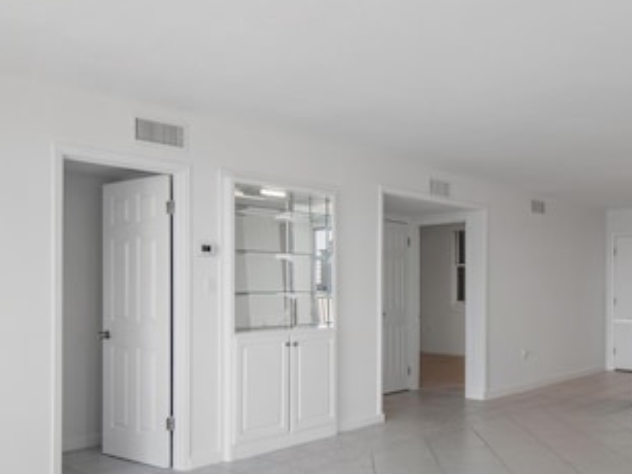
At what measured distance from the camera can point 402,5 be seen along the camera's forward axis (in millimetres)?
2965

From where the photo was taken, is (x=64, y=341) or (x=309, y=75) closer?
(x=309, y=75)

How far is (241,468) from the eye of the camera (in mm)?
4826

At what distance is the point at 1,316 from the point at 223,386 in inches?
62.7

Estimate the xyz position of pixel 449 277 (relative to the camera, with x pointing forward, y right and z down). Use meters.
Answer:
(11.62, 2.31, 0.69)

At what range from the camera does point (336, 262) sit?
230 inches

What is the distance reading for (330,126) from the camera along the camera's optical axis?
529 centimetres

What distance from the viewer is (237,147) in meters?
5.23

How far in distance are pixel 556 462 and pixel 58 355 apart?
3396 mm

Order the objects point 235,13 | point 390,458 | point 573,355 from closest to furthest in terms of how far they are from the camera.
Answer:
1. point 235,13
2. point 390,458
3. point 573,355

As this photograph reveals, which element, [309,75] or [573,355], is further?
[573,355]

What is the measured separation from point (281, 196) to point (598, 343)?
620cm

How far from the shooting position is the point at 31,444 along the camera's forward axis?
13.8 feet

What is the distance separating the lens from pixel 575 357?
9.02 metres

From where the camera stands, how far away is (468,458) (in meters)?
4.93

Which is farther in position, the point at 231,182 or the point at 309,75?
the point at 231,182

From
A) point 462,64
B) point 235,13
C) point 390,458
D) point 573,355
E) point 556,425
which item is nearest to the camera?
point 235,13

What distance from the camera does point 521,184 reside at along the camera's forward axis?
25.4 feet

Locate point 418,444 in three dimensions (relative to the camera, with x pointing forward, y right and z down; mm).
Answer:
(5445, 838, 1678)

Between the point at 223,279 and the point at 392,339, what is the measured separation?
11.4 ft

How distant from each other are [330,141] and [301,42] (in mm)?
2308

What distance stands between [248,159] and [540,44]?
2532 mm

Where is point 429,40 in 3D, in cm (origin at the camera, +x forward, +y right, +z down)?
(337, 56, -95)
